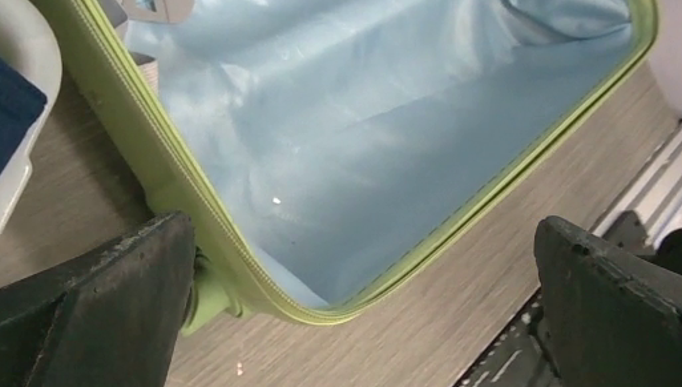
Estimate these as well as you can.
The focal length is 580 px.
**Tell me if point column 412, row 21 is nearer to the camera than 70cm. Yes or no?**
Yes

**Between the basket at column 21, row 29 and point column 141, row 377, what's the distance?**
About 16.9cm, straight-line.

**Check which of point column 569, row 142 and the basket at column 21, row 29 is farther from the camera.**
I'd go with point column 569, row 142.

**If you measured from the camera, would point column 85, row 266 or point column 291, row 283 be closer?**
Looks like point column 85, row 266.

**distance camera point column 368, row 317**
40.8cm or so.

**I want to know how far point column 141, row 377 is from the camera.**
The depth is 11.9cm.

**How far does point column 508, row 297 lie from the point of view of this shot?**
Roughly 48.0cm from the viewpoint.

**Find the real distance, not the image one, between point column 291, row 283 and point column 569, row 142.**
Close to 37.5cm.

